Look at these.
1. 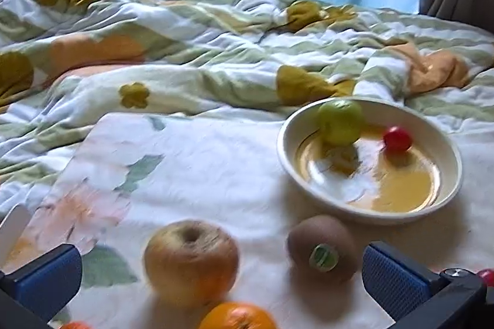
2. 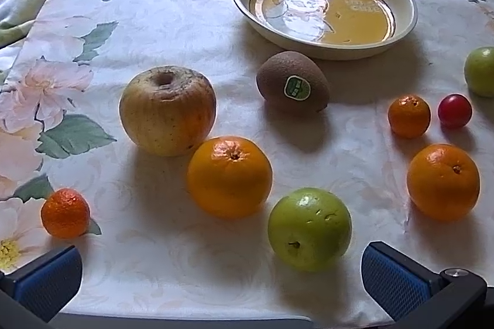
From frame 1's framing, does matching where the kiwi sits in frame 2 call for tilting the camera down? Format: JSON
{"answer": "yes"}
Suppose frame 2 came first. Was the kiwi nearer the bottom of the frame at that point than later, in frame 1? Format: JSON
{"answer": "no"}
